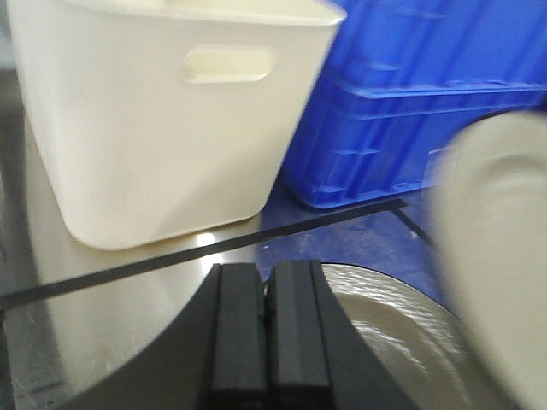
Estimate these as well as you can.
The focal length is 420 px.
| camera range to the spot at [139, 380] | 6.7 centimetres |
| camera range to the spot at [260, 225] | 49.6 centimetres |
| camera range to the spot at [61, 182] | 37.0 centimetres |
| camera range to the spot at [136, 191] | 37.3 centimetres |
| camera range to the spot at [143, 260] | 41.3 centimetres |
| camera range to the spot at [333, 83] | 45.5 centimetres |
